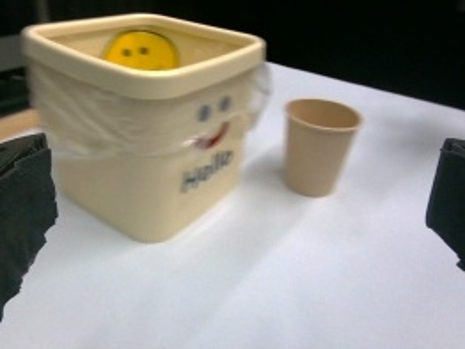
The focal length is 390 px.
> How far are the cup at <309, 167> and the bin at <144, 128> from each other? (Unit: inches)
Close to 7.1 inches.
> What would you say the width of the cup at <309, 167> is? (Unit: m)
Maybe 0.059 meters.
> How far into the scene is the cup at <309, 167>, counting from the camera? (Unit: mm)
I'd say 369 millimeters.
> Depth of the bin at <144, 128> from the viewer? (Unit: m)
Close to 0.263 meters.
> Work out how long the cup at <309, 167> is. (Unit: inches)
Around 3.9 inches long.
